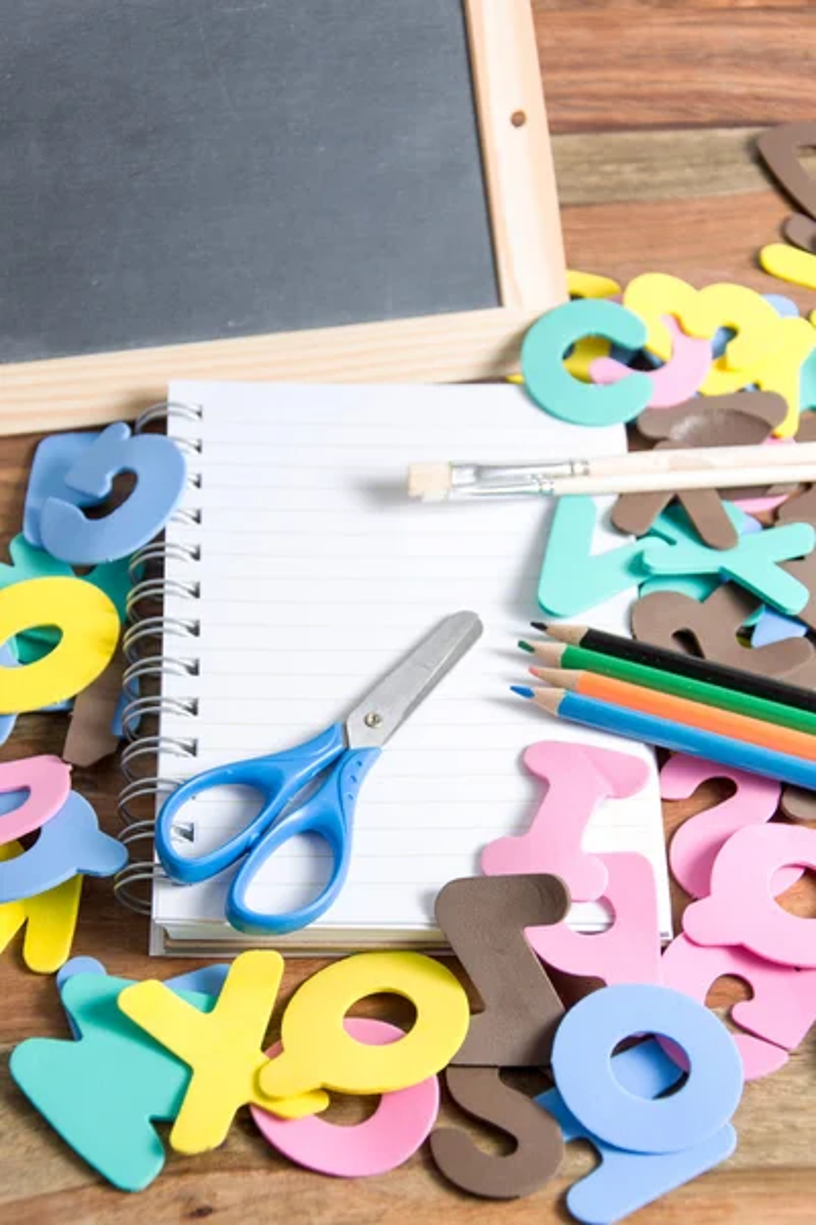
What distance is the blue-handled scissors at x=298, y=776 from the camera at? Answer: about 0.719 metres
Where along the depth axis is the spiral notebook at x=339, y=619, counting from the camera? Answer: about 0.763 metres
Report the depth value at the spiral wire binding at x=151, y=678. Answer: about 0.764 metres
What is the distance between the camera and the pink foam letter at x=364, y=1138? Answer: about 0.678 metres
Not the pixel distance, the real one: how far is the brown foam letter at x=504, y=964 from the spiral notebook at x=339, y=619? Answer: about 0.130 metres
In this image, which is closer: the yellow foam letter at x=219, y=1048 or pixel x=415, y=54? Answer: the yellow foam letter at x=219, y=1048
Give me the range from the camera to the brown foam letter at x=504, y=964. Answer: about 0.694 metres
How far away from the viewer does pixel x=606, y=985 sit? Answer: about 0.697 metres
